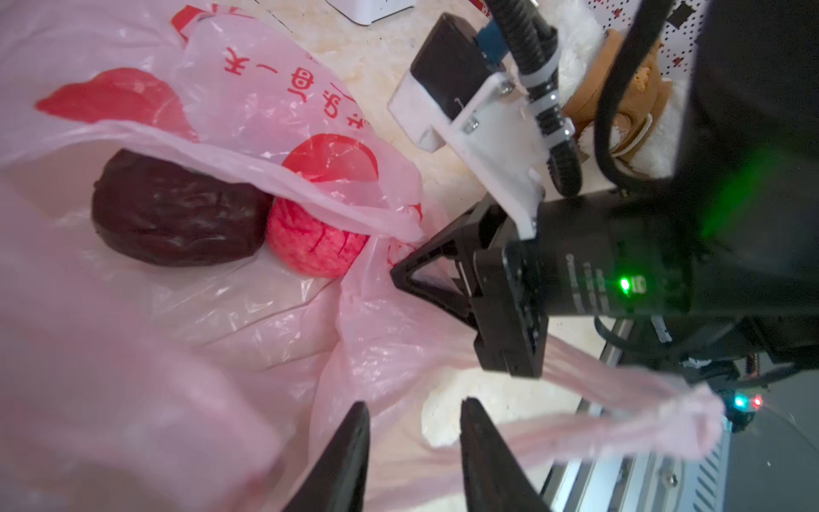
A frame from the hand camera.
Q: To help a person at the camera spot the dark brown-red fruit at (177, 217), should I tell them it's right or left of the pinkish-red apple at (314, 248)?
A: Left
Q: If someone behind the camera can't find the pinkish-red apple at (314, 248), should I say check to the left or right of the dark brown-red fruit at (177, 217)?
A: Right
